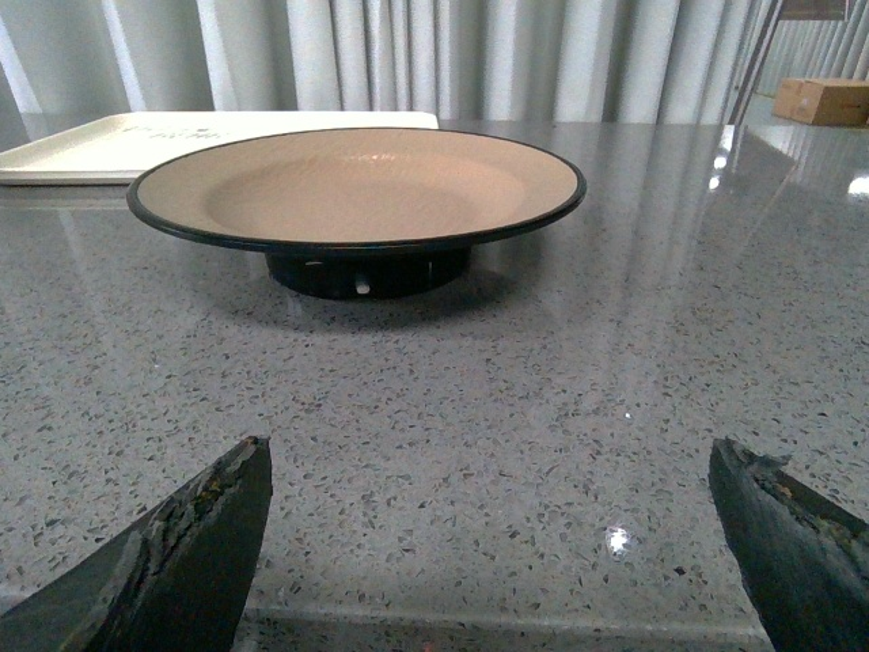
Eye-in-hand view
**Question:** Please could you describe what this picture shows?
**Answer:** It shows a gripper's view of a shiny, speckled grey table holding a wide tan disc with a black rim, with a cream tray-like object and a cardboard box further back in front of a pale curtain.

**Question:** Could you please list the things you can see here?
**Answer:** I can see a round tan disc with a black rim and base, a cream tray-like object, a brown cardboard box, a speckled grey tabletop, a pale curtain and two dark gripper fingers.

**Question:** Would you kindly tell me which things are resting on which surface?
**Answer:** The round tan disc on its black base, the cream tray-like object and the brown box are all on the speckled grey tabletop.

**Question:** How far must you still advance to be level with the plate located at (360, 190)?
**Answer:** 26.6 cm in the pointing direction.

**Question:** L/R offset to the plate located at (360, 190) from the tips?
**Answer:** 5.6 cm to the left, roughly.

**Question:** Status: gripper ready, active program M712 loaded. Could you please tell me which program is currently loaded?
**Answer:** Program M712.

